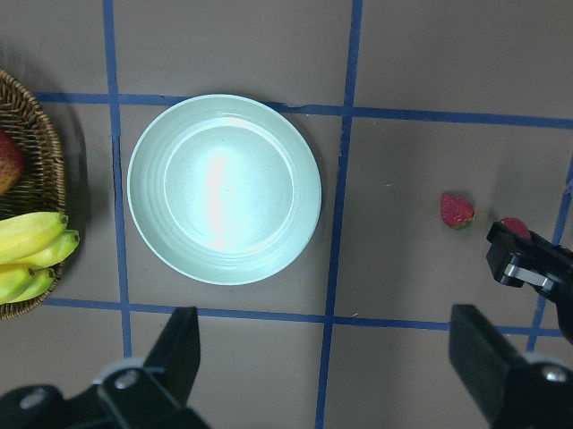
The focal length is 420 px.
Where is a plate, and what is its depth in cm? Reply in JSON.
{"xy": [224, 179], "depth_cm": 43.4}
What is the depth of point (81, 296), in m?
0.482
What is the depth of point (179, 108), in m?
0.398
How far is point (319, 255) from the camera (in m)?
0.462
